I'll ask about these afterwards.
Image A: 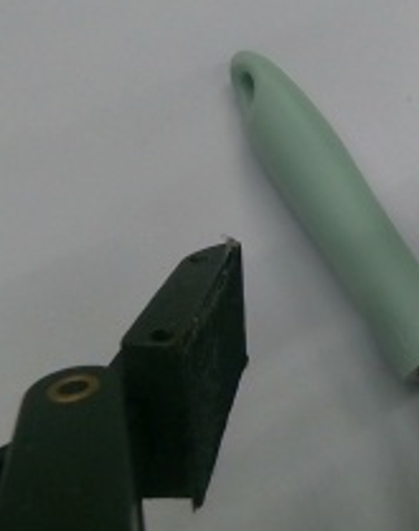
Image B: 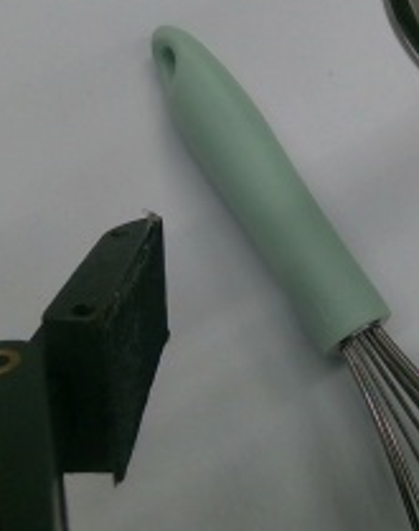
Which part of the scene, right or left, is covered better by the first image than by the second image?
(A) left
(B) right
A
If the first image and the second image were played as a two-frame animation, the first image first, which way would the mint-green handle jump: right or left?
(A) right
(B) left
B
